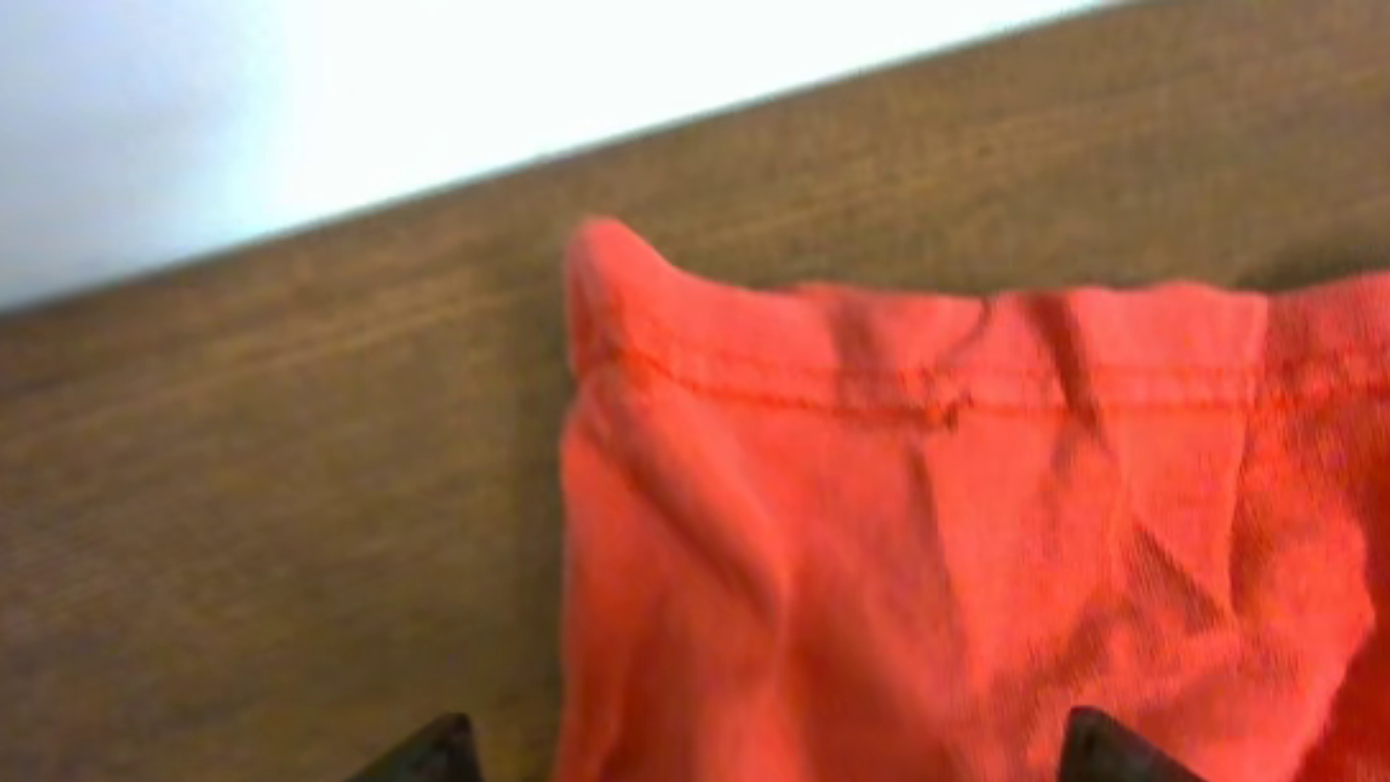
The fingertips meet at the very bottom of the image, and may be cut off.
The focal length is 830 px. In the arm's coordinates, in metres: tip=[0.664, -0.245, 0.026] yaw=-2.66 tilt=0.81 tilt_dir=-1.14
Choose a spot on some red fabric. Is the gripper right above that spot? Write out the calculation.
Red fabric: pixel (1191, 507)
Where the gripper would land: (758, 758)
Error right in the image ~ 0.069 m
Error up in the image ~ 0.039 m
Image right, in the arm's axes = (cos(yaw), sin(yaw)) = (cos(-2.66), sin(-2.66)) = (-0.886, -0.463)
Image up, in the arm's axes = (-sin(yaw), cos(yaw)) = (0.463, -0.886)
Move = error right * image right + error up * image up = 0.069 * (-0.886, -0.463) + 0.039 * (0.463, -0.886) = (-0.043, -0.067) m
New position = tip + move = (0.664, -0.245) + (-0.043, -0.067) = (0.621, -0.312) m
Distance to move = sqrt((-0.043)**2 + (-0.067)**2) = 0.080 m
Lined up (within 0.02 m)? 0.080 >= 0.02, so no
